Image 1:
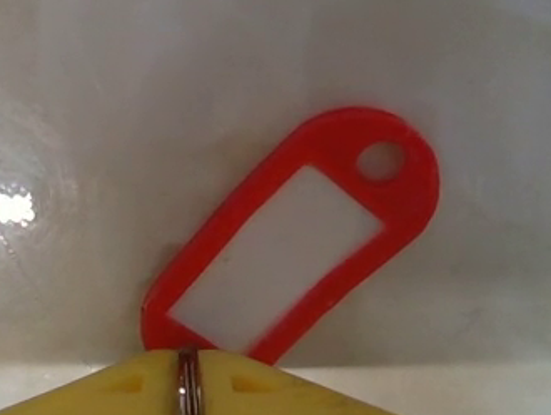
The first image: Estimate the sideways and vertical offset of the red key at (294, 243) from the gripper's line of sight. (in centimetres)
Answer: right 1.4 centimeters and up 1.9 centimeters
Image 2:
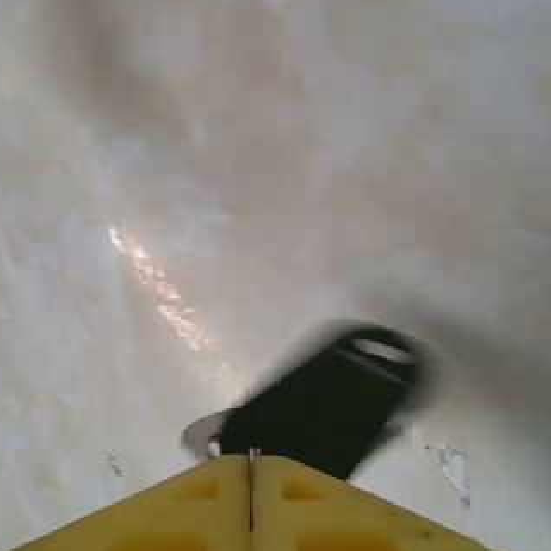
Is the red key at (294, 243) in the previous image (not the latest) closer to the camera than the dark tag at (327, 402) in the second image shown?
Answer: yes
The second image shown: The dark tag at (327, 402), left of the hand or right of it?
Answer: right
